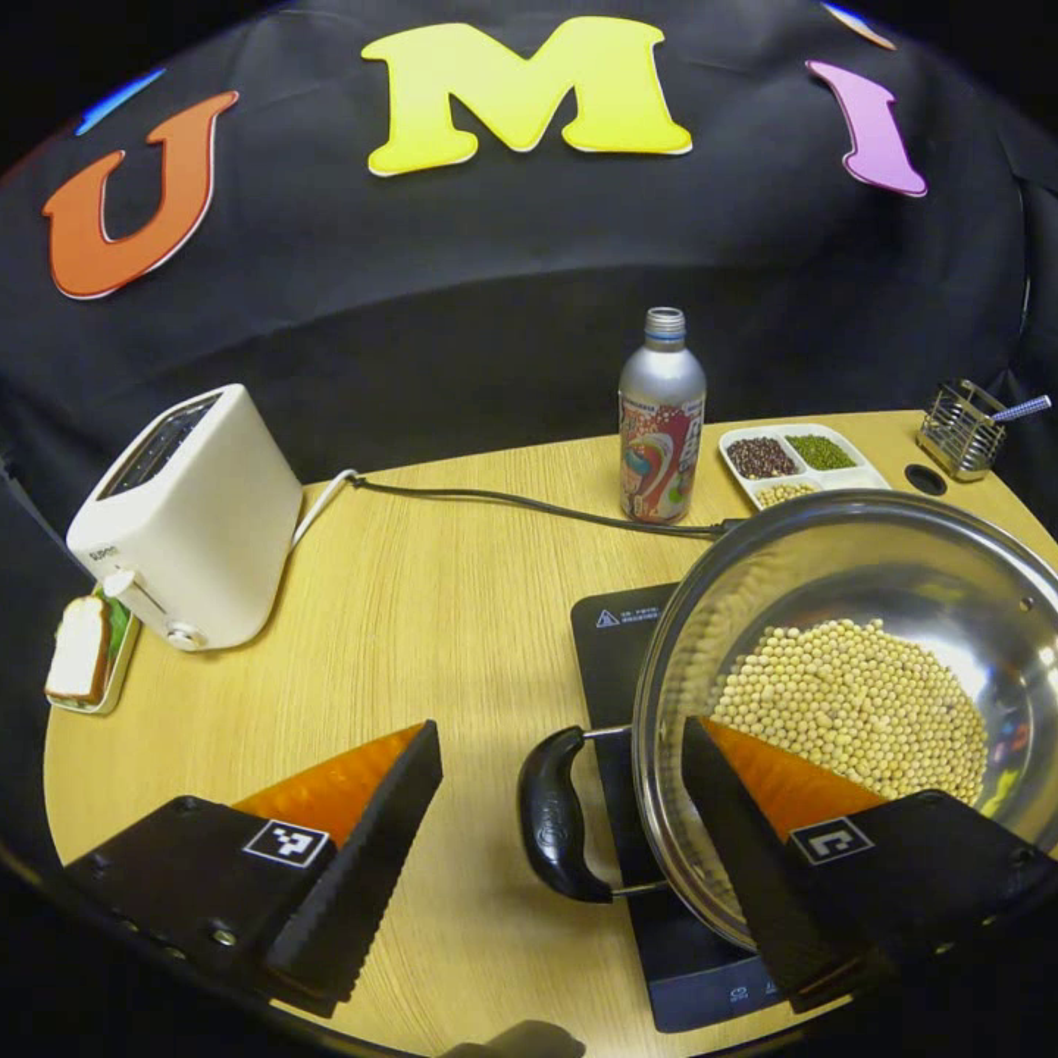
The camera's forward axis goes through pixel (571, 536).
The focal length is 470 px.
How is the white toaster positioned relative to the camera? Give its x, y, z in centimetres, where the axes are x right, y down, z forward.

(-24.9, -1.2, 22.7)

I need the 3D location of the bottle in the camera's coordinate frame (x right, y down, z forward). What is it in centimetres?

(5.8, -11.5, 28.5)

